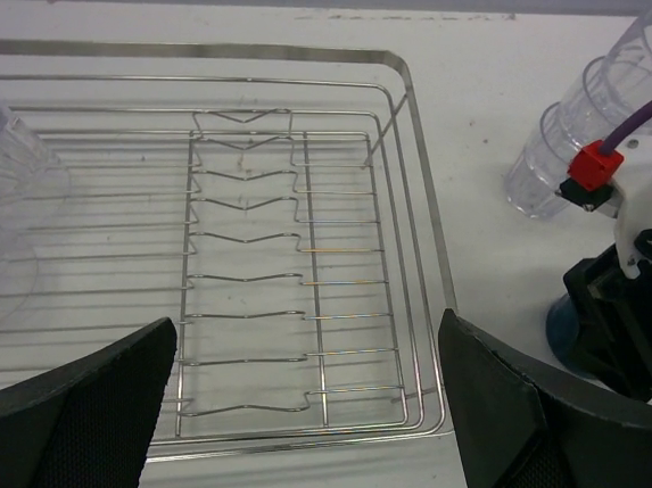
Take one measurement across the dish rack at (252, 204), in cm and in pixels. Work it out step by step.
Actual size ≈ 32.4 cm
Edge pixels: (207, 44), (207, 456)
Size in the image = 456 - 44 = 412 px
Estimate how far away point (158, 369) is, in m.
0.139
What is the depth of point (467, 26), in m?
0.558
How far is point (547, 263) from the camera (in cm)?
43.4
